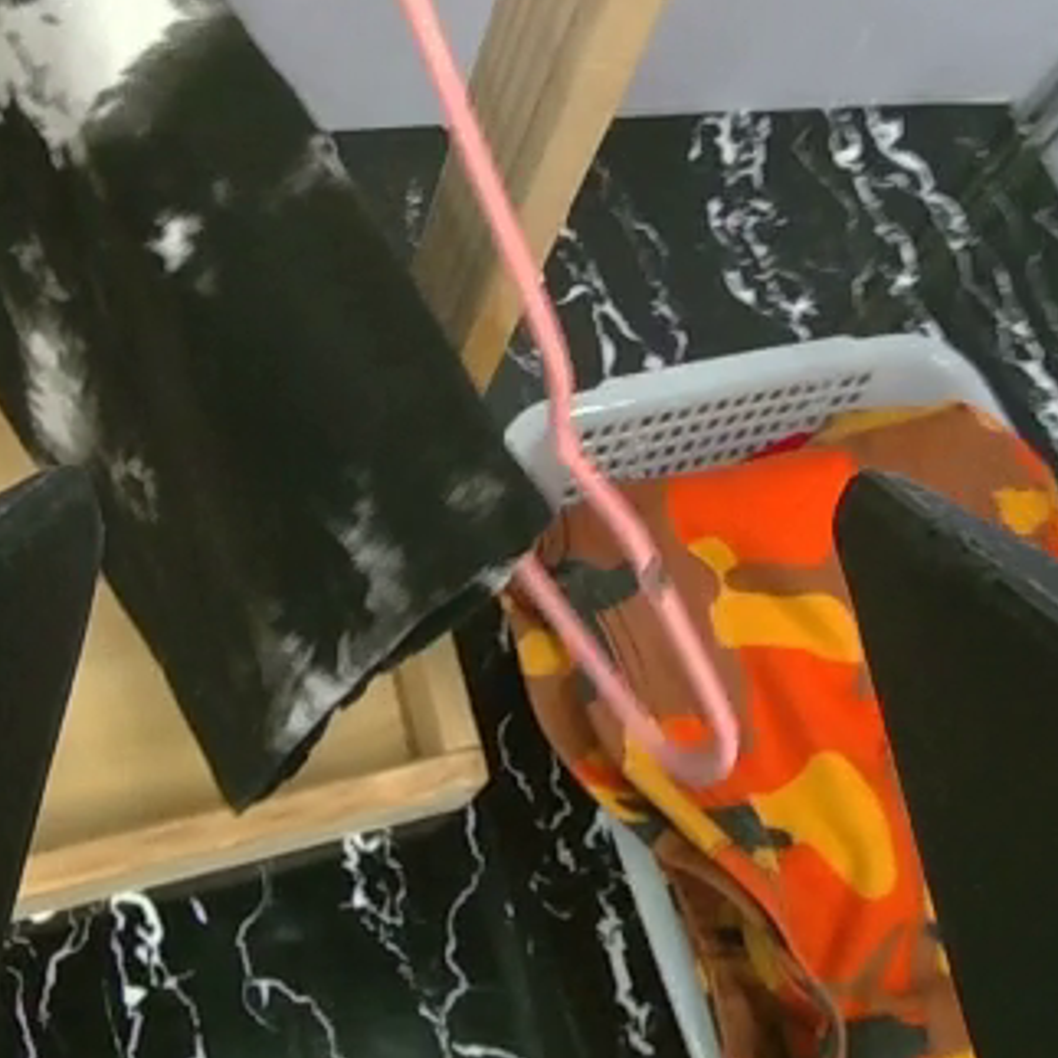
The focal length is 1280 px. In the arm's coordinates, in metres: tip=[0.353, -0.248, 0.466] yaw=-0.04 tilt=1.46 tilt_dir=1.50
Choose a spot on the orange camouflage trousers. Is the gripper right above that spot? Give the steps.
Orange camouflage trousers: pixel (813, 882)
Spot straight below the gripper: (206, 991)
Offset right in the image ≈ 0.222 m
Offset up in the image ≈ 0.035 m
Image right, in the arm's axes = (cos(yaw), sin(yaw)) = (cos(-0.04), sin(-0.04)) = (0.999, -0.040)
Image up, in the arm's axes = (-sin(yaw), cos(yaw)) = (0.040, 0.999)
Move = offset right × image right + offset up × image up = 0.222 × (0.999, -0.040) + 0.035 × (0.040, 0.999) = (0.223, 0.026) m
New position = tip + move = (0.353, -0.248) + (0.223, 0.026) = (0.576, -0.222) m
Distance to move = √(0.223² + 0.026²) = 0.225 m
Lined up (within 0.02 m)? 0.225 ≥ 0.02, so no
